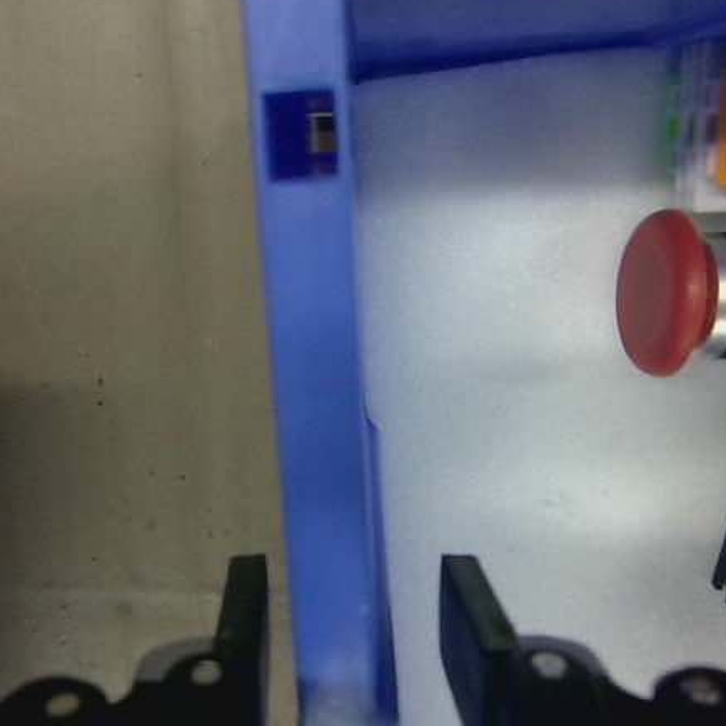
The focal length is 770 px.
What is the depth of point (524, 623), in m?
0.261
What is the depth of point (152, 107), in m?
0.229
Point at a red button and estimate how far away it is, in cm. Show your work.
Pixel: (668, 291)
Endpoints: (666, 209), (666, 376)
Apparent span = 376 - 209 = 167 px
Actual span ≈ 4.6 cm
Depth = focal length · actual span / apparent span = 770 · 4.6 / 167 = 21.2 cm
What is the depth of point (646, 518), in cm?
25.0
